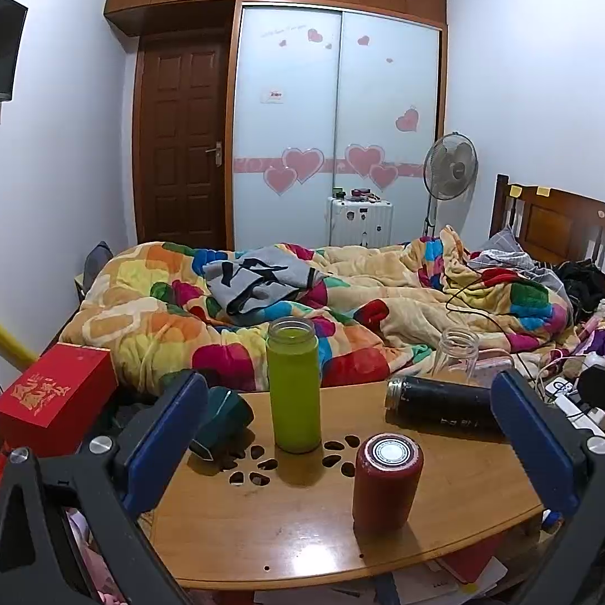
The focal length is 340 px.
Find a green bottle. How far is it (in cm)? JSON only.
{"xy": [293, 384], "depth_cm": 37.8}
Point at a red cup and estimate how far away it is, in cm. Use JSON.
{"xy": [387, 482], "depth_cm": 25.0}
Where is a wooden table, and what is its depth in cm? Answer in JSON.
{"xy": [266, 533], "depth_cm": 28.7}
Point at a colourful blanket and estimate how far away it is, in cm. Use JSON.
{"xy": [350, 300], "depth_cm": 100.5}
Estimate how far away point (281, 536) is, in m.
0.285
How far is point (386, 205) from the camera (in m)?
2.044
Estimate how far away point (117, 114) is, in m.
2.083
